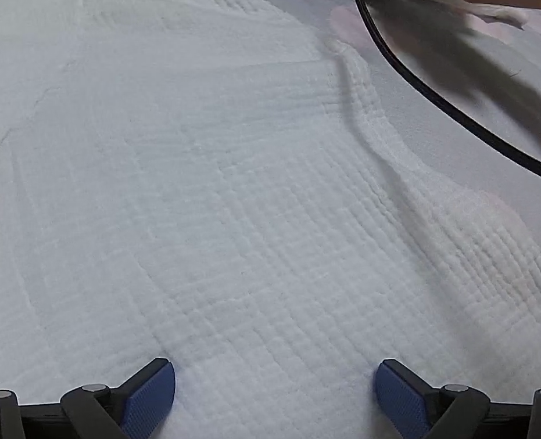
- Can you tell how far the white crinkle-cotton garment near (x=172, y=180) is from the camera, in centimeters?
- 18cm
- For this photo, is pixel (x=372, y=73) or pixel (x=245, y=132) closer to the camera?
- pixel (x=245, y=132)
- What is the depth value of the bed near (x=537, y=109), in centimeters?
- 27cm
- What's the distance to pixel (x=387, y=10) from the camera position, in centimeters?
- 31cm
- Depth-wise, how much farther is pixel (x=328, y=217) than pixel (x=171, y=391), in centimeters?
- 5cm
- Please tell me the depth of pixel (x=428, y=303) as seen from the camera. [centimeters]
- 16cm
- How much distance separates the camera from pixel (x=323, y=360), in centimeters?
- 14cm
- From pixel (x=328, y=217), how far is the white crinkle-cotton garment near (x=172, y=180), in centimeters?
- 7cm
